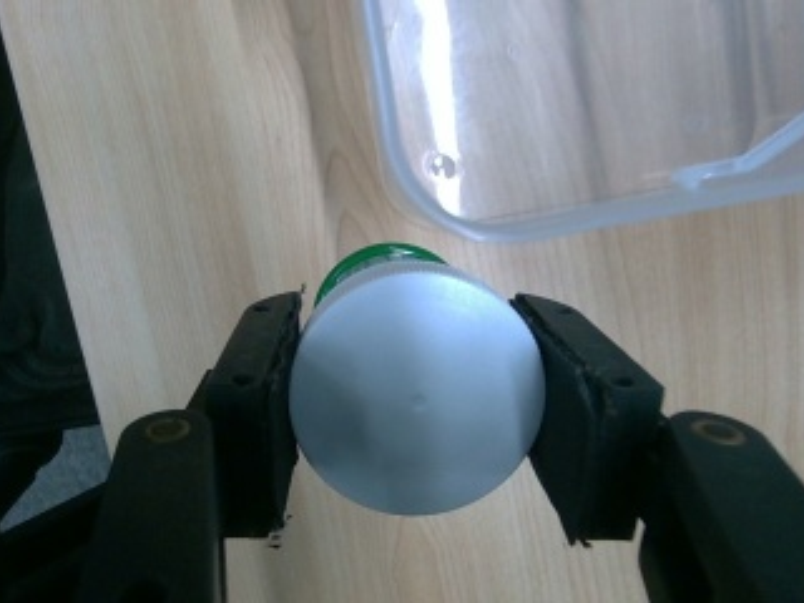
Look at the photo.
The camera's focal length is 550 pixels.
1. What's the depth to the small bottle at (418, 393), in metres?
0.084 m
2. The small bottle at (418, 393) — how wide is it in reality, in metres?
0.040 m
